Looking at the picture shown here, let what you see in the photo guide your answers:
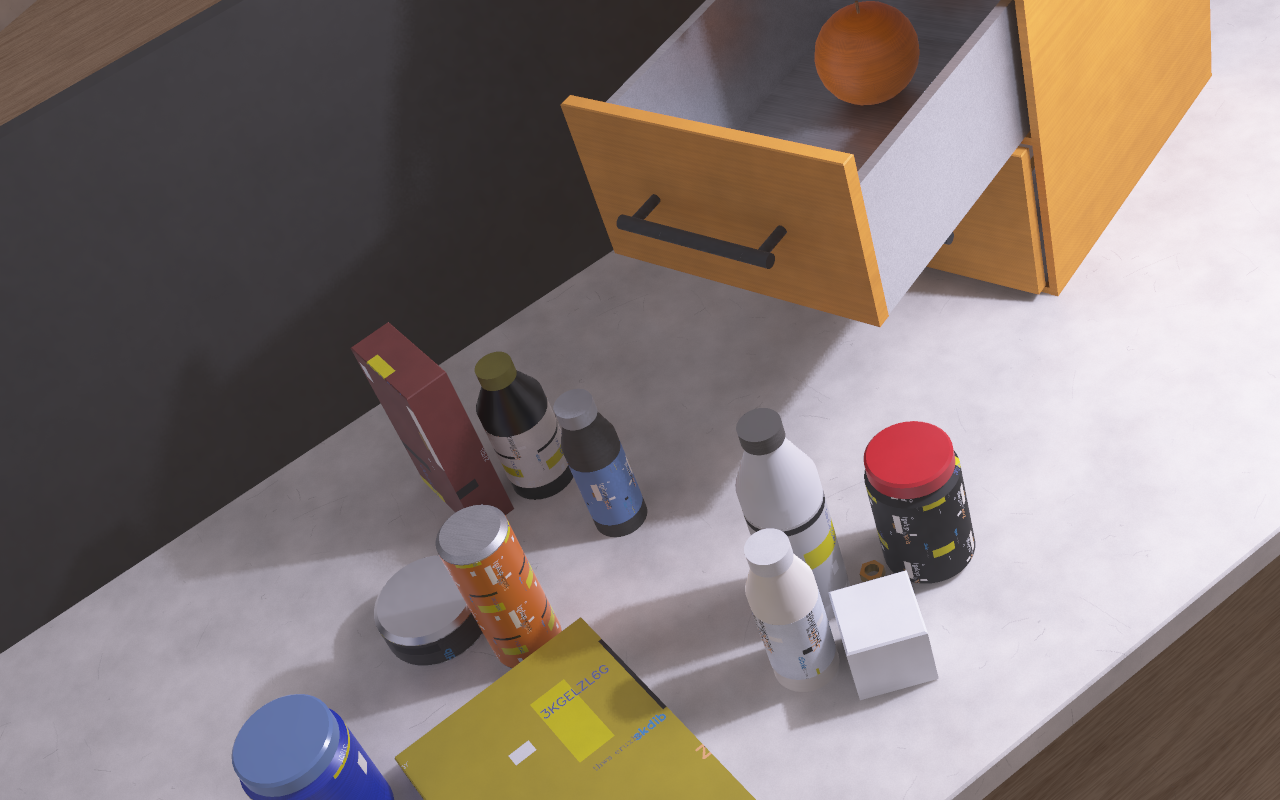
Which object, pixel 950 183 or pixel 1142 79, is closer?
pixel 950 183

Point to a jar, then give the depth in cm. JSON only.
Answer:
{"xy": [304, 755], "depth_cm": 103.2}

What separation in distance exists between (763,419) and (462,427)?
0.286 metres

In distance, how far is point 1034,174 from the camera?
1.224 metres

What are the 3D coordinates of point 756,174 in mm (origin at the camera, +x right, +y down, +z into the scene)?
(77, -149, 1052)

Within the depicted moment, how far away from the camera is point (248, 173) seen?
1.378m

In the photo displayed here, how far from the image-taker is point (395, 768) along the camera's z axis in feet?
3.749

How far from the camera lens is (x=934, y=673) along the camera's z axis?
1067mm

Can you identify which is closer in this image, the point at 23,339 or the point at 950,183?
the point at 950,183

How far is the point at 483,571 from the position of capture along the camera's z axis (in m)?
1.090

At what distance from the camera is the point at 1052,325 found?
1.273m

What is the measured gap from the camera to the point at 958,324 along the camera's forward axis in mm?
1302

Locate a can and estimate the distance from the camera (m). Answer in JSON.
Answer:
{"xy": [425, 614], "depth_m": 1.190}

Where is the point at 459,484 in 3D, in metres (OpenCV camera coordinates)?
(-0.141, 0.066, 1.242)

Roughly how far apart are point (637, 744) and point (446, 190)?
0.636 m

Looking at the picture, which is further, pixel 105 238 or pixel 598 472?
pixel 105 238

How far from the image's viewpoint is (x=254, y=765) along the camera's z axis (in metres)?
1.037

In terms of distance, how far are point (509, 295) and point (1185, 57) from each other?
67.4cm

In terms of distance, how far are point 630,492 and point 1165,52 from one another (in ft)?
1.931
